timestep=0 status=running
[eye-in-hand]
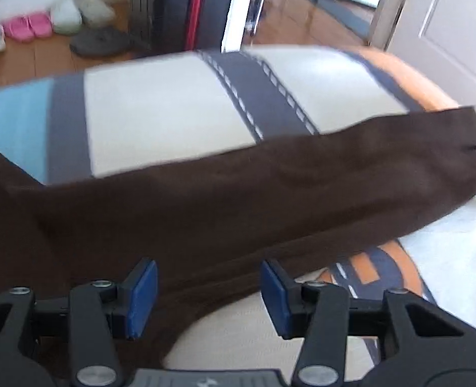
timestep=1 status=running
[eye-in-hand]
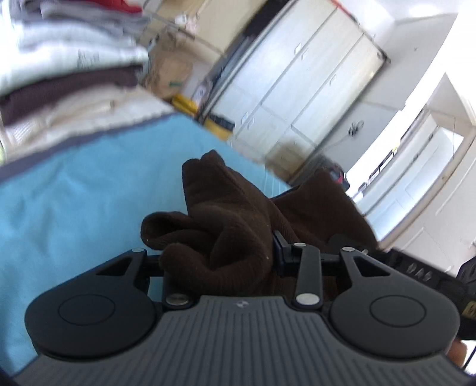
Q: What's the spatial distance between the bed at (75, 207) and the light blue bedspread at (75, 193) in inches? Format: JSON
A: {"estimate_in": 0.9}
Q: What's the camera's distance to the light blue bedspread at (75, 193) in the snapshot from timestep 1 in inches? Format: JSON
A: {"estimate_in": 8.1}
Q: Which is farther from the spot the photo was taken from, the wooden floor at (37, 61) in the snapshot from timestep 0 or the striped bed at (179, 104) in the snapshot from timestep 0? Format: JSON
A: {"estimate": "wooden floor"}
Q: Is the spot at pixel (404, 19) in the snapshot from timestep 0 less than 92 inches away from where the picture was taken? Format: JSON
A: {"estimate": true}
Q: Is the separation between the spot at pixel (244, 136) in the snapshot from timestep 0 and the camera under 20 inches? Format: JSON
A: {"estimate": true}
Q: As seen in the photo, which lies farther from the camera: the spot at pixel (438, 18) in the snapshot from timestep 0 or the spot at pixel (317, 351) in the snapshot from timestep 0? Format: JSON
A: {"estimate": "spot at pixel (438, 18) in the snapshot from timestep 0"}
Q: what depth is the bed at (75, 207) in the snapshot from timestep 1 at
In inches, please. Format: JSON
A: {"estimate_in": 7.6}
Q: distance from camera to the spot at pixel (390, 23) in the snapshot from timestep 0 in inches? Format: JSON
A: {"estimate_in": 60.6}
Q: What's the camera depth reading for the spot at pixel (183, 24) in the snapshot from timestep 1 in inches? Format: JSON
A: {"estimate_in": 41.4}
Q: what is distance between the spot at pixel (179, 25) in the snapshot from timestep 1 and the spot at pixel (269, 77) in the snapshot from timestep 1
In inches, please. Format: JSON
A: {"estimate_in": 35.5}
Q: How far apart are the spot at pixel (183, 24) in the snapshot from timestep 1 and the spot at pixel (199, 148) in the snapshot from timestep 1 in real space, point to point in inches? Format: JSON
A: {"estimate_in": 41.8}
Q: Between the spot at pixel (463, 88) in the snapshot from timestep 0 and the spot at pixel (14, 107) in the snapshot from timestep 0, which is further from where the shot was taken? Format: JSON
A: {"estimate": "spot at pixel (463, 88) in the snapshot from timestep 0"}
